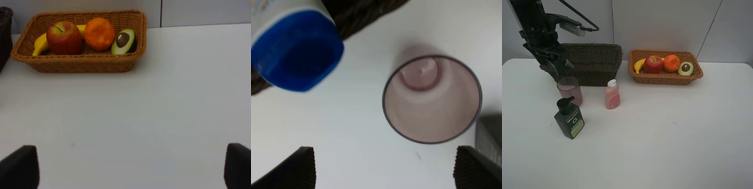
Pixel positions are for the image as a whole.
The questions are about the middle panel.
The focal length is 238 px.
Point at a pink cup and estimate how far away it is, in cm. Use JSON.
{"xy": [431, 98], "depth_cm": 26.9}
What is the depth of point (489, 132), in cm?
24.6
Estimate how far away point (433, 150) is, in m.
0.292
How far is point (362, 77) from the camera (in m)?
0.268
